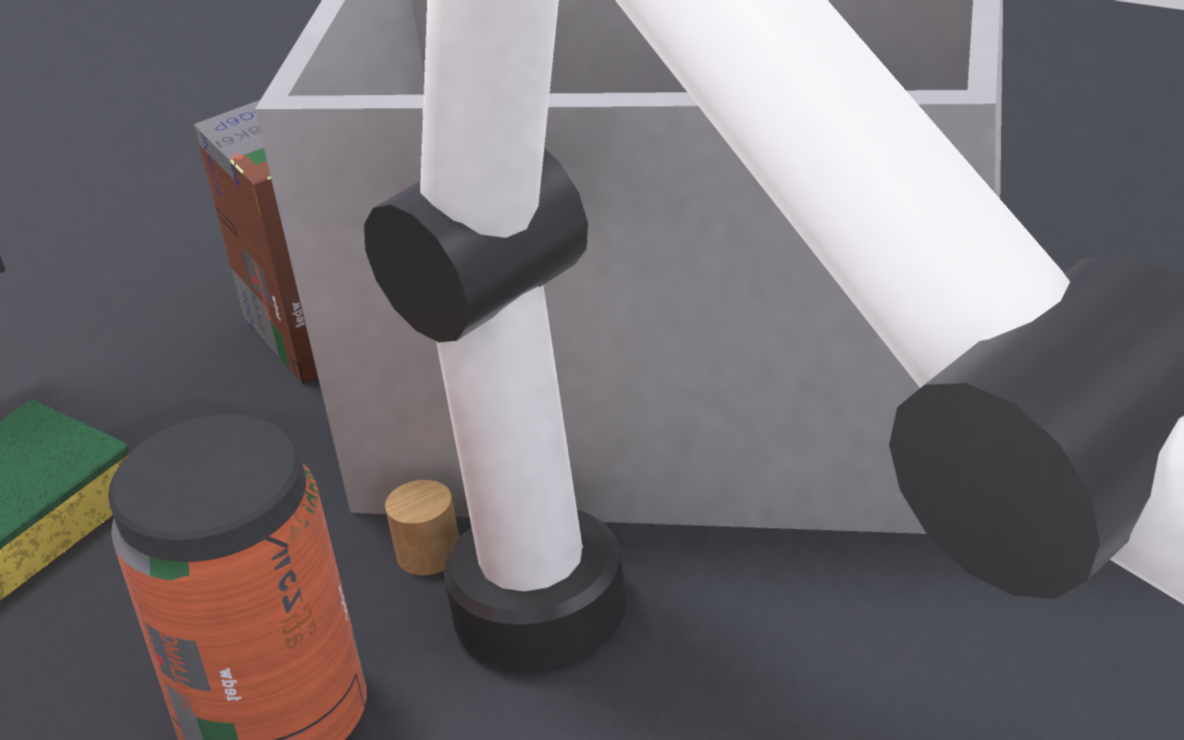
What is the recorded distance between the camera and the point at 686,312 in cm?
85.1

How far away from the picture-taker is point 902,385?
854 millimetres

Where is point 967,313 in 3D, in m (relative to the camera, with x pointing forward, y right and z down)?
(0.475, 0.089, -0.013)

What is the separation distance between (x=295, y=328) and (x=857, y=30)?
32.0 cm

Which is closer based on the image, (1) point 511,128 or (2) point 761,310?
(1) point 511,128

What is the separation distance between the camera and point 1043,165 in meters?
1.139

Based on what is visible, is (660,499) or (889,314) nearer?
(889,314)

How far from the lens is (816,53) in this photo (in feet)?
1.691

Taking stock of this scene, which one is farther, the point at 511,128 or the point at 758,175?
the point at 511,128

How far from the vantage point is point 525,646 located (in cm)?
84.5

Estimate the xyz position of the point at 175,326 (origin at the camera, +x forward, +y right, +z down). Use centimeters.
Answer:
(110.4, -22.9, -2.4)

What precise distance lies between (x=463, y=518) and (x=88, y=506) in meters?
0.181

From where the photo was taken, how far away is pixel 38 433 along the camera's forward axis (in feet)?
3.224

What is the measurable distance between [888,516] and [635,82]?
10.25 inches

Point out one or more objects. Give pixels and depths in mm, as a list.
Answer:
- jar [237, 583]: 757 mm

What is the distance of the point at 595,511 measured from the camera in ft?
3.048

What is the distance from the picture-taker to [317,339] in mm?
897

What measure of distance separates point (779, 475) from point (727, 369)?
0.062 metres
